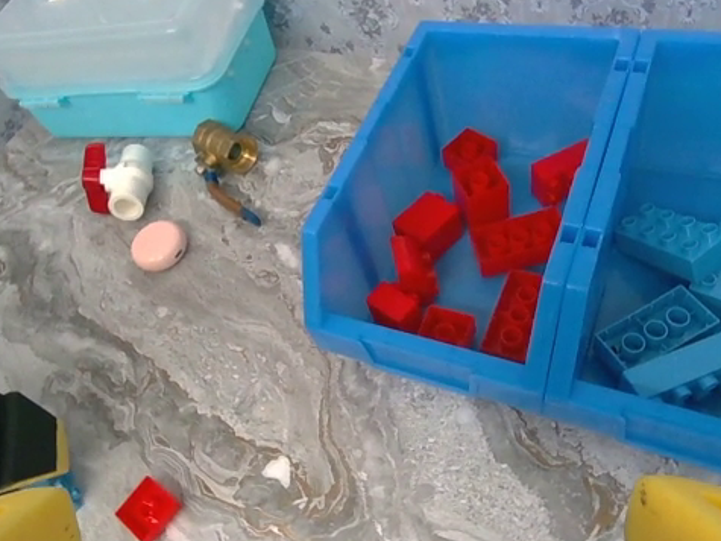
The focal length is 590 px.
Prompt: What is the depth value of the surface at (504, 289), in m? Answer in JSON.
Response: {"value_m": 0.398}

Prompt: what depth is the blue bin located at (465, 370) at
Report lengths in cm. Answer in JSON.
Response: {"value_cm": 34.1}

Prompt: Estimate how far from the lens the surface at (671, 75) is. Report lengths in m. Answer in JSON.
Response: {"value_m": 0.386}

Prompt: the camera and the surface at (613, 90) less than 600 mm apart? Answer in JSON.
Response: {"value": true}

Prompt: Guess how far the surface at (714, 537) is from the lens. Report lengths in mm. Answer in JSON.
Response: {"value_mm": 73}

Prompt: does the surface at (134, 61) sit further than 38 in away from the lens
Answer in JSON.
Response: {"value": false}

